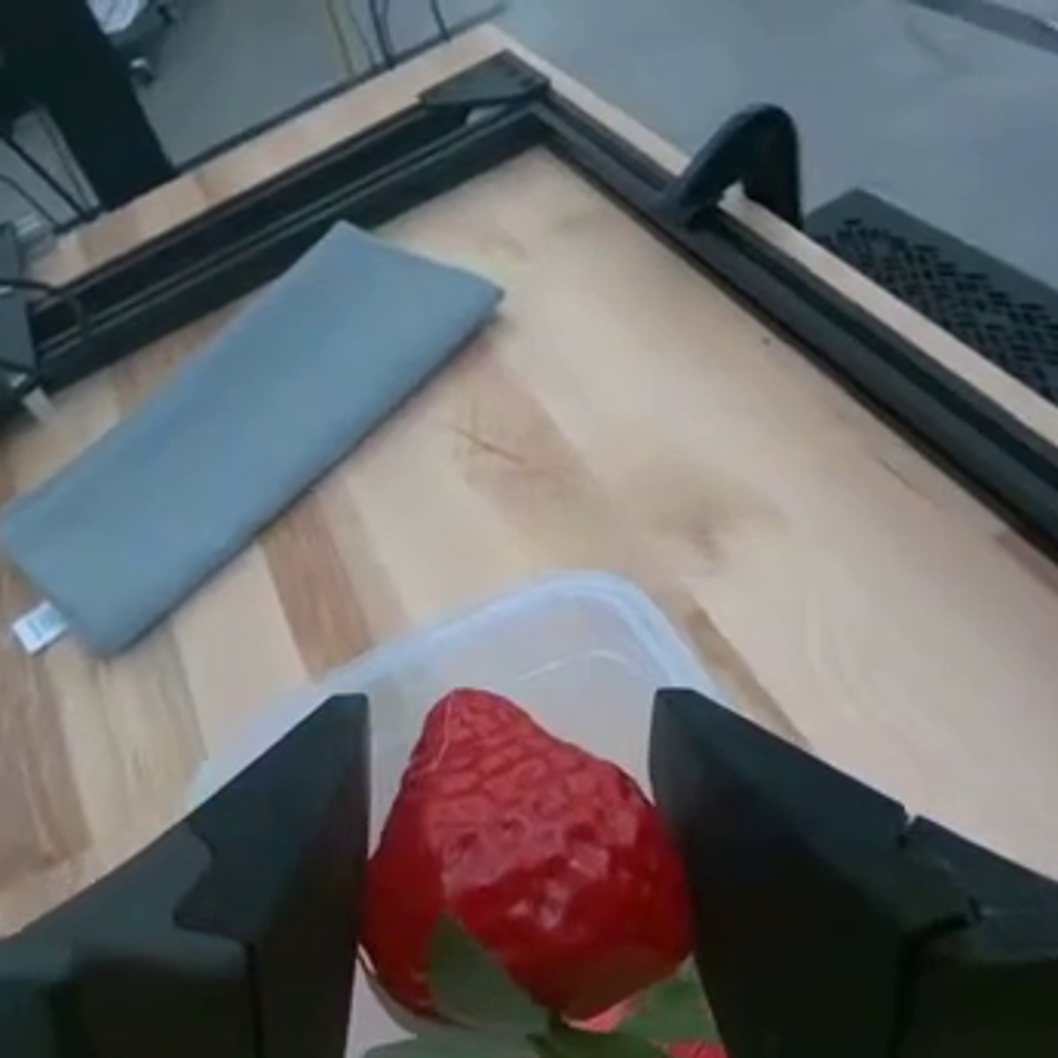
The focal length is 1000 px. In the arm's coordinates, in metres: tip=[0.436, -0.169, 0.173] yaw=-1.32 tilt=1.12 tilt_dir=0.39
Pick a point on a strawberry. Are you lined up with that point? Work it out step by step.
Strawberry: pixel (525, 854)
Going straight down, the gripper lands at: (515, 726)
Offset right in the picture ≈ 0.002 m
Offset up in the picture ≈ -0.020 m
Picture right, in the arm's axes = (cos(yaw), sin(yaw)) = (cos(-1.32), sin(-1.32)) = (0.248, -0.969)
Picture up, in the arm's axes = (-sin(yaw), cos(yaw)) = (0.969, 0.248)
Move = offset right × picture right + offset up × picture up = 0.002 × (0.248, -0.969) + (-0.020) × (0.969, 0.248) = (-0.019, -0.007) m
Target = tip + move = (0.436, -0.169) + (-0.019, -0.007) = (0.417, -0.176) m
Distance to move = √((-0.019)² + (-0.007)²) = 0.02025 m
Lined up (within 0.02 m)? 0.02025 ≥ 0.02, so no
